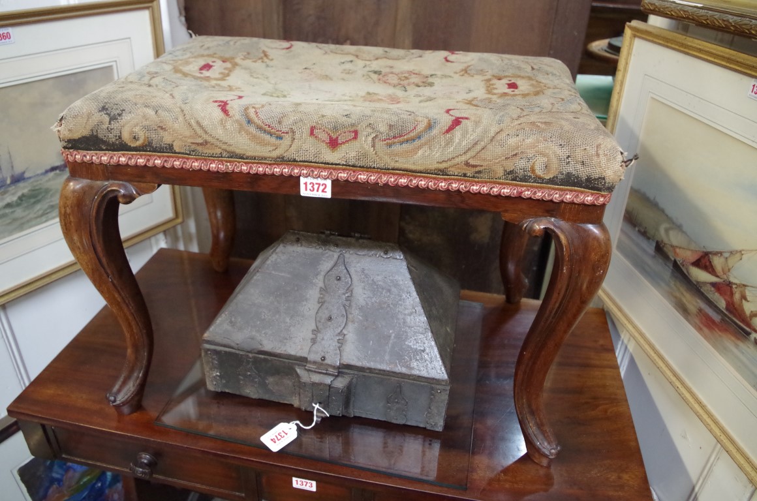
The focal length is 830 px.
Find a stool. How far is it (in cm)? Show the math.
Position in the image: (360, 154)
Endpoints: (61, 136), (610, 186)
Size in the image = √((610 − 61)² + (186 − 136)²) = 551 px
Real size ≈ 49.6 cm
Distance from the camera = focal length × real size / size in the image = 830 × 49.6 / 551 = 74.7 cm
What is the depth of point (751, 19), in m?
0.75
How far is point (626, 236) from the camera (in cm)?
102.3
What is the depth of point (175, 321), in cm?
104.2
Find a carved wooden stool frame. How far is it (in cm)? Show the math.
Position in the image: (521, 213)
Endpoints: (64, 232), (597, 289)
Size in the image = √((597 − 64)² + (289 − 232)²) = 536 px
Real size ≈ 49.9 cm
Distance from the camera = focal length × real size / size in the image = 830 × 49.9 / 536 = 77.3 cm
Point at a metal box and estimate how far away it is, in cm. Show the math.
Position in the image: (339, 331)
Endpoints: (213, 322), (452, 340)
Size in the image = √((452 − 213)² + (340 − 322)²) = 240 px
Real size ≈ 24.4 cm
Distance from the camera = focal length × real size / size in the image = 830 × 24.4 / 240 = 84.4 cm
